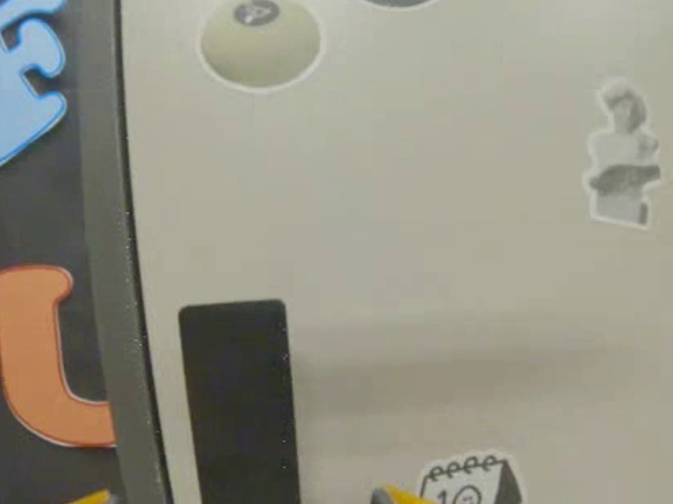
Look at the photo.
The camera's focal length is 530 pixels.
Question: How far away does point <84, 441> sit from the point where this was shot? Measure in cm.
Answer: 79.1 cm

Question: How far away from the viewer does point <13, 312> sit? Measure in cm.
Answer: 80.7 cm

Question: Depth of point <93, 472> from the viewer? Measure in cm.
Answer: 79.6 cm

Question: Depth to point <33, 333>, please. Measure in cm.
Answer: 80.6 cm

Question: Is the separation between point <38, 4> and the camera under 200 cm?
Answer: Yes

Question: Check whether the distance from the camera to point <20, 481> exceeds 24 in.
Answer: Yes

